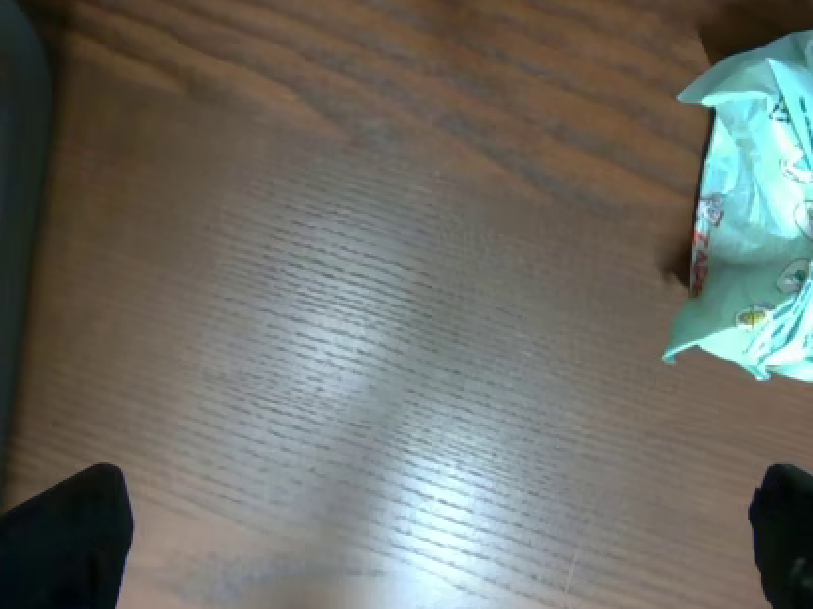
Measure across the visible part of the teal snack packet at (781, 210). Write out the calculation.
True size ≈ 11.2 cm
Opposite edges: (760, 378), (805, 31)
Size in pixels = √((805 - 760)² + (378 - 31)²) = 350 px
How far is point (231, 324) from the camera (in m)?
0.26
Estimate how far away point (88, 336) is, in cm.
26.4
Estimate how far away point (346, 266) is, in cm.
24.8
